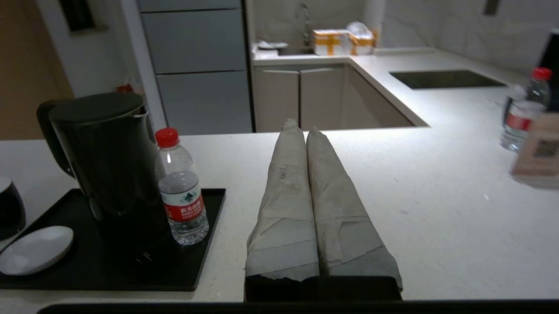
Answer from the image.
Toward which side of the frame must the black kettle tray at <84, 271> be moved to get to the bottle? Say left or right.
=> Right
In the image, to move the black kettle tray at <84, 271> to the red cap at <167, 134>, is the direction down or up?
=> Up
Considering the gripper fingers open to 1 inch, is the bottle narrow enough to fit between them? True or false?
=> False
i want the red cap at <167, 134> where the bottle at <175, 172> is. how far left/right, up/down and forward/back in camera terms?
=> Right by 0.2 inches, down by 2.3 inches, forward by 0.8 inches
